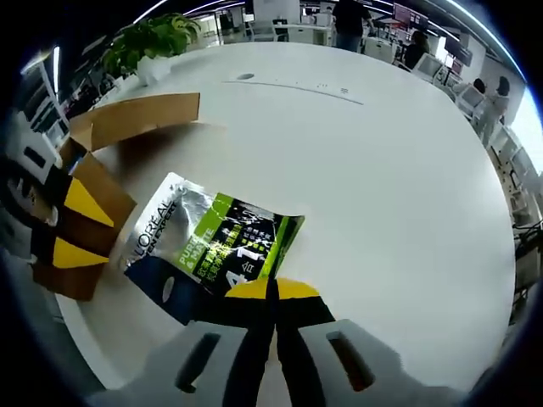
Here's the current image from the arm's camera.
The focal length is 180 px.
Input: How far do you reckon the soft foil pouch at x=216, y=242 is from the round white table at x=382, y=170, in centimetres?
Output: 18.1 centimetres
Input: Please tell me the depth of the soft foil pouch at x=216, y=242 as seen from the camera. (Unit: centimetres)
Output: 13.6 centimetres
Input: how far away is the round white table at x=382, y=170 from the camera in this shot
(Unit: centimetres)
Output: 16.8 centimetres
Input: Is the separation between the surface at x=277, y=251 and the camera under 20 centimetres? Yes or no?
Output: yes
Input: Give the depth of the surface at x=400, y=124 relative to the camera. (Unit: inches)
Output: 8.5 inches
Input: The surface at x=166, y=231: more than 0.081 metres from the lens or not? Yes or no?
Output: yes
